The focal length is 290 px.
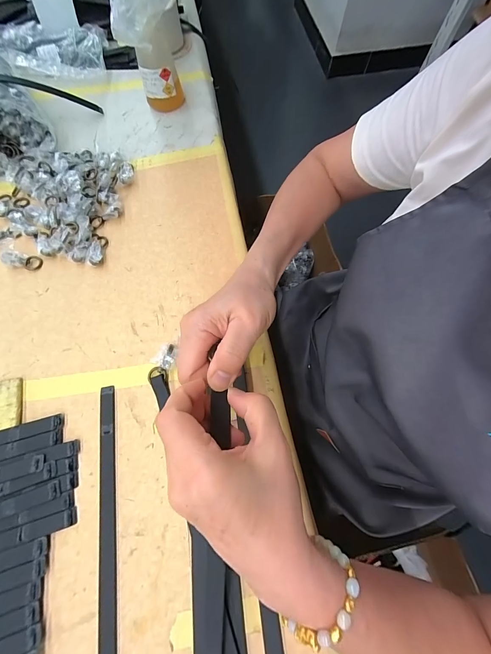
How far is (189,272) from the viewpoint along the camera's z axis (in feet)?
1.274

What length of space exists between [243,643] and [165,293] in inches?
13.77

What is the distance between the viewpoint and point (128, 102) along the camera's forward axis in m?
0.485

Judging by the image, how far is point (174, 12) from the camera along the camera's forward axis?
1.565ft

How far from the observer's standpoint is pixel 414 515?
435mm

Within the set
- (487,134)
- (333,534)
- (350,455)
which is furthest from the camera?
(333,534)

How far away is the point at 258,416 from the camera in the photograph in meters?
0.205

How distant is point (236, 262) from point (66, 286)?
234 millimetres

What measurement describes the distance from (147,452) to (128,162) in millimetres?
430

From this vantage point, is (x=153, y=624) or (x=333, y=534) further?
(x=333, y=534)

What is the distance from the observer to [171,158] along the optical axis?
44.2 cm

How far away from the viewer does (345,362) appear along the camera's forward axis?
1.082 feet

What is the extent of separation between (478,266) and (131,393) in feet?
1.147

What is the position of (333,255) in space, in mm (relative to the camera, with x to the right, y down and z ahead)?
(285, -245, 928)

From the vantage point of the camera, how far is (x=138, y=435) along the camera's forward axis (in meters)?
0.331

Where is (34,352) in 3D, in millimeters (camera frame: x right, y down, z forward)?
(-264, 29, 357)

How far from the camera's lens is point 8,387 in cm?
33.9

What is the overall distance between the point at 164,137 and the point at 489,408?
1.815 feet

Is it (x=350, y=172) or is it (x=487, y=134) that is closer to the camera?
(x=487, y=134)

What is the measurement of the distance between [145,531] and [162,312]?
23.1cm

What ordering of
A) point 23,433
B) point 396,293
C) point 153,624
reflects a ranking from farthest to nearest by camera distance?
1. point 23,433
2. point 153,624
3. point 396,293

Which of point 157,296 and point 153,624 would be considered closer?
point 153,624

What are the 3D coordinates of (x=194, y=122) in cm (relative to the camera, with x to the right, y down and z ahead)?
(-9.1, -36.6, 47.0)
